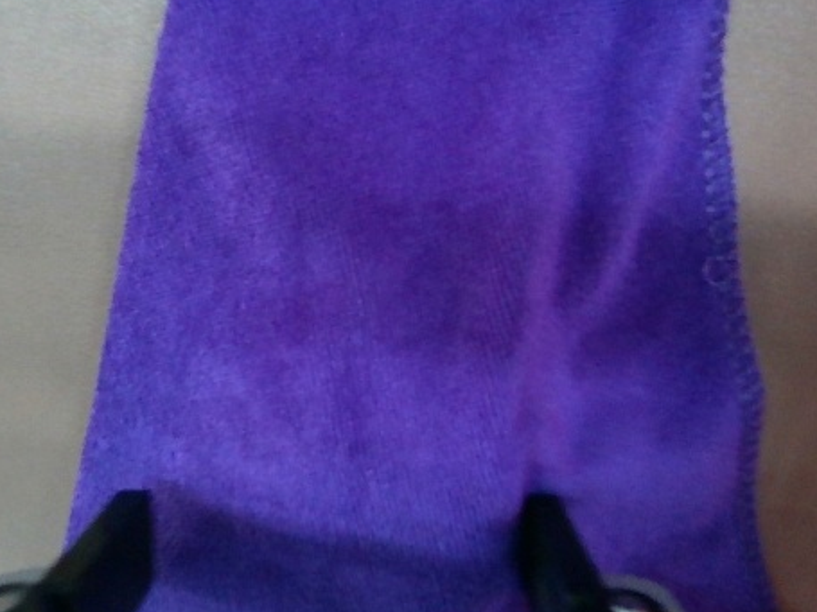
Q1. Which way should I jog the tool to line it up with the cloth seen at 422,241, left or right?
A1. right

